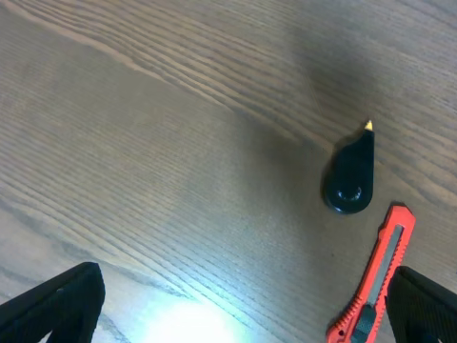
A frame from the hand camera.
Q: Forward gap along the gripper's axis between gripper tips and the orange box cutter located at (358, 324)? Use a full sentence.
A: Projected onto the approach axis, the distance from the fingertips to the orange box cutter located at (358, 324) comes to 11.5 cm.
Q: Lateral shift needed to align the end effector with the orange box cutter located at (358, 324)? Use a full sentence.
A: To line the gripper up with the orange box cutter located at (358, 324), it needs to move 10.3 cm right.
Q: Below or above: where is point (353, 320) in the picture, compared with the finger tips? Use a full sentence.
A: In the picture, point (353, 320) is below the finger tips.
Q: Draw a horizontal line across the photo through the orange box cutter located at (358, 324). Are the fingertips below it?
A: No.
